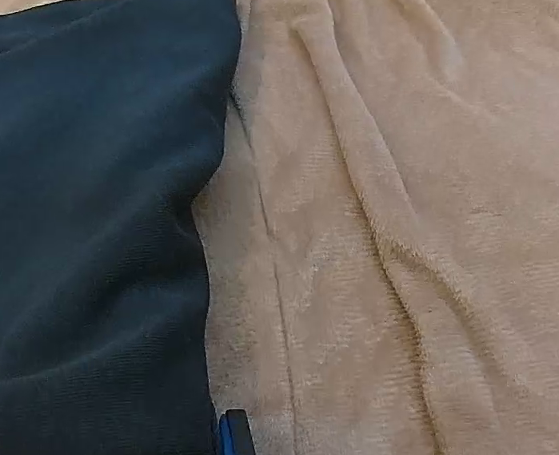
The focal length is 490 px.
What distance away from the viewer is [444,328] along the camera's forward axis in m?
0.132

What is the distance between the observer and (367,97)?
0.189 m

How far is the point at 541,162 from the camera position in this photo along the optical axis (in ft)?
0.555

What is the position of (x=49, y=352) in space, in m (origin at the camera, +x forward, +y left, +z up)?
(0.108, 0.055, -0.030)

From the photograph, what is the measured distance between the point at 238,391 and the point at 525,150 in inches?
5.34

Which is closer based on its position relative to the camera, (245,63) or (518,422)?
(518,422)

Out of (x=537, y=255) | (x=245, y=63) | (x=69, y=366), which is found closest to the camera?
(x=69, y=366)

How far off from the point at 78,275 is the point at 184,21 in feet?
0.458

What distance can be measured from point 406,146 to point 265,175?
52mm

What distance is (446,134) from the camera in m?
0.177

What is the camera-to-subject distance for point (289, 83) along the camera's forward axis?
0.196 meters

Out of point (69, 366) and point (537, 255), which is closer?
point (69, 366)

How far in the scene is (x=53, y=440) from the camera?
0.093 meters

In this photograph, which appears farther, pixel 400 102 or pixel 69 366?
pixel 400 102

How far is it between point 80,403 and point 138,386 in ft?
0.046

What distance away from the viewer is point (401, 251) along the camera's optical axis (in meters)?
0.148

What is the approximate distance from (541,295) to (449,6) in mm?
158

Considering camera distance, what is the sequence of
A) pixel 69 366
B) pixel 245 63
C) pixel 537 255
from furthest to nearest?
pixel 245 63
pixel 537 255
pixel 69 366

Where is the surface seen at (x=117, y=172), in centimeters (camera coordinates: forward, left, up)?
(14.5, 4.8, 1.7)

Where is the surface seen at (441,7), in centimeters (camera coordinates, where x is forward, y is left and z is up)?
(22.6, -8.5, 11.1)

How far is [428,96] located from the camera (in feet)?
0.621

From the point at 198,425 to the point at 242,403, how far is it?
22 millimetres

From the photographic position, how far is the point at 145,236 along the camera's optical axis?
130mm
